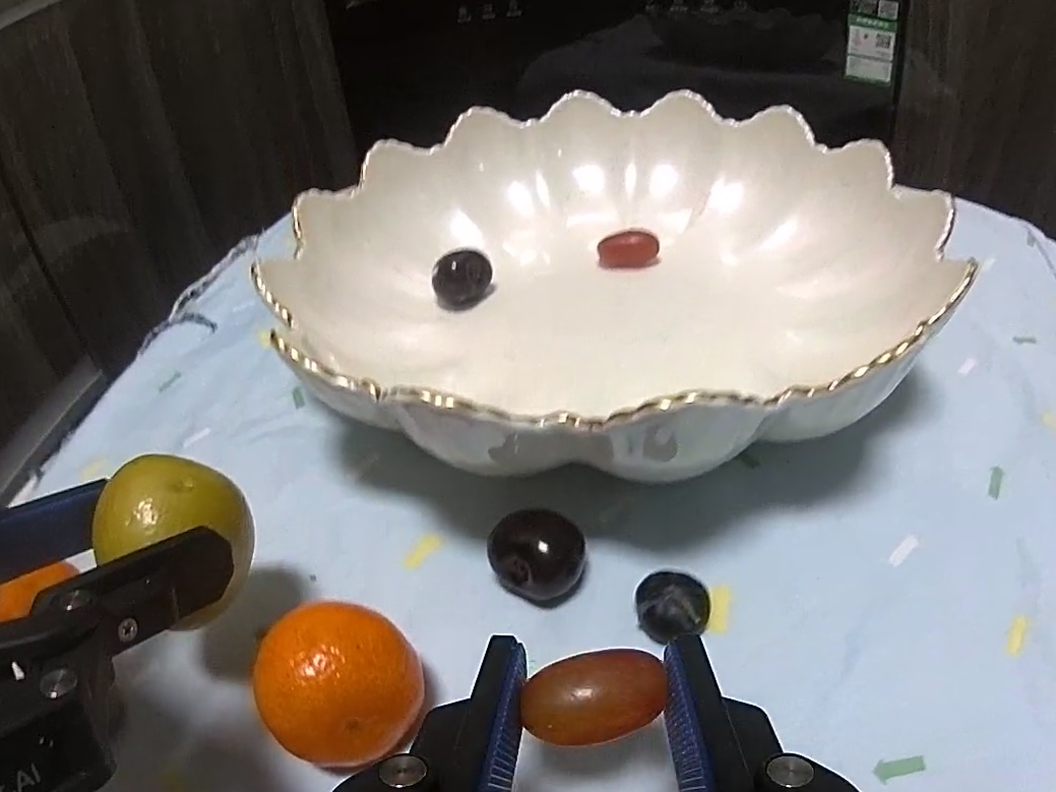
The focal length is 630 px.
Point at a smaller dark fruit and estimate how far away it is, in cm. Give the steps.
Position in the image: (536, 552)
Opposite edges: (491, 532), (581, 574)
Span in pixels = √((581 - 491)² + (574 - 532)²) = 99 px
Physical span ≈ 2.8 cm
Depth = focal length · physical span / span in pixels = 630 · 2.8 / 99 = 17.8 cm
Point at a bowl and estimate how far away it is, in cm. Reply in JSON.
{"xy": [801, 281], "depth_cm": 26.5}
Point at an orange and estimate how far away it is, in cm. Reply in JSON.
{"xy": [338, 684], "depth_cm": 12.9}
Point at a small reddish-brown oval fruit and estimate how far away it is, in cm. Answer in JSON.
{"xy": [586, 698], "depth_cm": 10.5}
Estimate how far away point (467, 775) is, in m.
0.074
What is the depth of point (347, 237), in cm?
25.8
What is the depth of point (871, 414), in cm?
21.9
